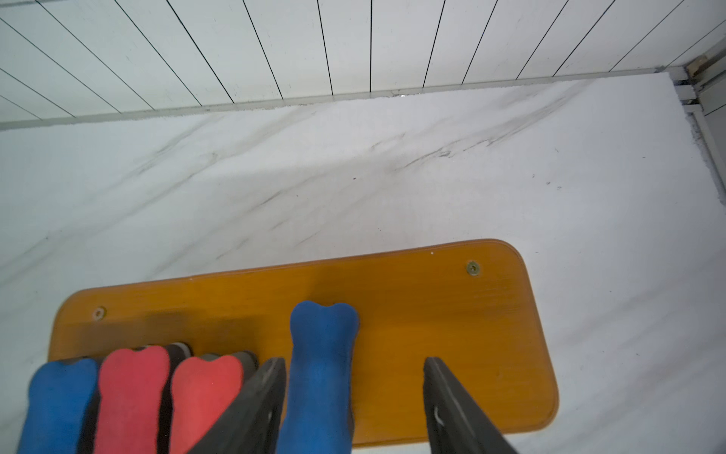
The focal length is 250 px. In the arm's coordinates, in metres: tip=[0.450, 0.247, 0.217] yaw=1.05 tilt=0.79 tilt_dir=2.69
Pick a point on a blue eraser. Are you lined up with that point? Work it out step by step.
Blue eraser: pixel (61, 390)
Where the gripper would land, going straight down: (361, 353)
Error right in the image ~ -0.159 m
Error up in the image ~ -0.018 m
Image right, in the arm's axes = (cos(yaw), sin(yaw)) = (cos(1.05), sin(1.05)) = (0.498, 0.867)
Image up, in the arm's axes = (-sin(yaw), cos(yaw)) = (-0.867, 0.498)
Move = error right * image right + error up * image up = -0.159 * (0.498, 0.867) + (-0.018) * (-0.867, 0.498) = (-0.064, -0.147) m
New position = tip + move = (0.450, 0.247) + (-0.064, -0.147) = (0.386, 0.100) m
Distance to move = sqrt((-0.064)**2 + (-0.147)**2) = 0.160 m
Lined up (within 0.02 m)? 0.160 >= 0.02, so no
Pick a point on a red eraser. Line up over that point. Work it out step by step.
Red eraser: pixel (134, 372)
Where the gripper would land, going straight down: (361, 353)
Error right in the image ~ -0.120 m
Error up in the image ~ -0.009 m
Image right, in the arm's axes = (cos(yaw), sin(yaw)) = (cos(1.05), sin(1.05)) = (0.498, 0.867)
Image up, in the arm's axes = (-sin(yaw), cos(yaw)) = (-0.867, 0.498)
Move = error right * image right + error up * image up = -0.120 * (0.498, 0.867) + (-0.009) * (-0.867, 0.498) = (-0.052, -0.109) m
New position = tip + move = (0.450, 0.247) + (-0.052, -0.109) = (0.398, 0.138) m
Distance to move = sqrt((-0.052)**2 + (-0.109)**2) = 0.121 m
Lined up before moving (within 0.02 m)? 0.121 >= 0.02, so no
